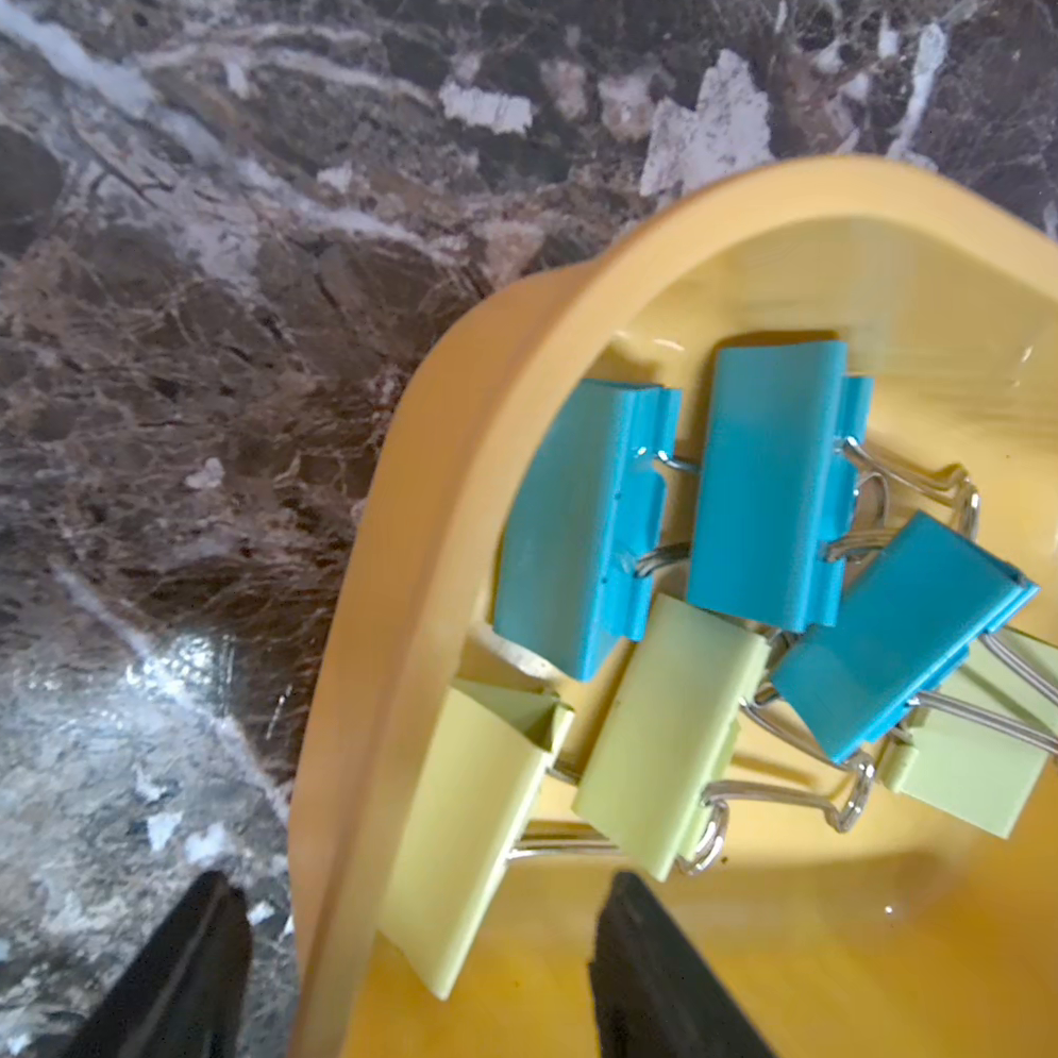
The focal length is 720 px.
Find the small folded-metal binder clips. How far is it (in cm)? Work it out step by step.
Pixel: (761, 486)
Edge pixels: (821, 624), (853, 376)
Span in the image = √((853 - 821)² + (624 - 376)²) = 250 px
Real span ≈ 4.6 cm
Depth = focal length × real span / span in the image = 720 × 4.6 / 250 = 13.2 cm
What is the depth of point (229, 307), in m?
0.122
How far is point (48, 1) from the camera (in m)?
0.103
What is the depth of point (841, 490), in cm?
13.9
